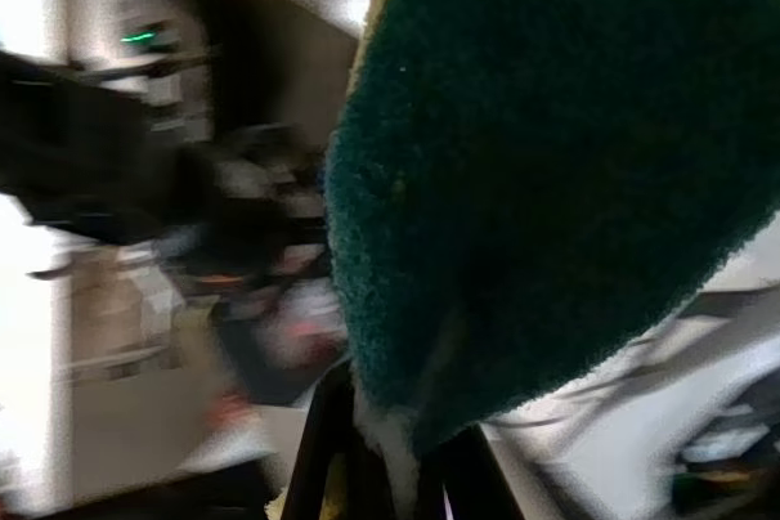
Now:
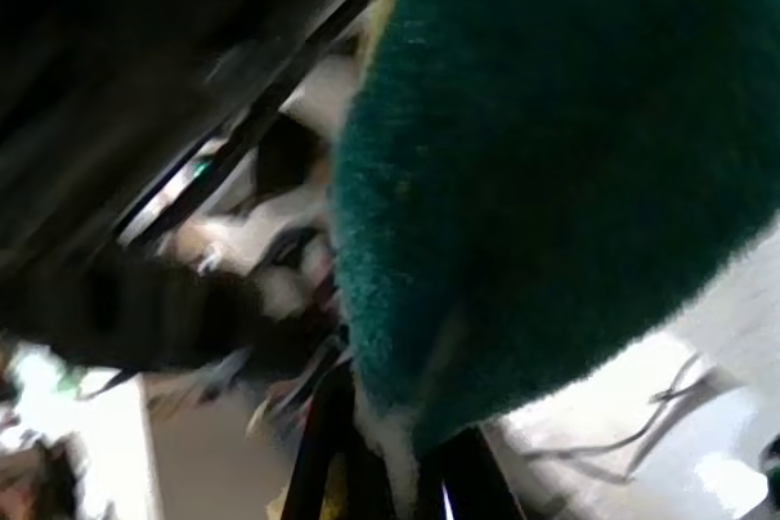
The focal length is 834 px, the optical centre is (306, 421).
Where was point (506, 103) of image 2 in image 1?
on the gripper
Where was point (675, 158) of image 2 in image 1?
on the gripper
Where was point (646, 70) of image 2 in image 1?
on the gripper
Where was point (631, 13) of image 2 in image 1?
on the gripper
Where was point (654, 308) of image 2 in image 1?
on the gripper
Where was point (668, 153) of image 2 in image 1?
on the gripper
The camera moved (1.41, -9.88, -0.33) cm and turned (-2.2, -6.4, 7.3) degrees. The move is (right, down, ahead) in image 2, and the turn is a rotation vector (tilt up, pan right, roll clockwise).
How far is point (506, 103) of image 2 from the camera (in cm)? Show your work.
Match in image 1: it moves with the camera, so can't triangulate
Estimated depth ≈ 8.8 cm
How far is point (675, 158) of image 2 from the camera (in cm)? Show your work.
Match in image 1: it moves with the camera, so can't triangulate
Estimated depth ≈ 9.1 cm
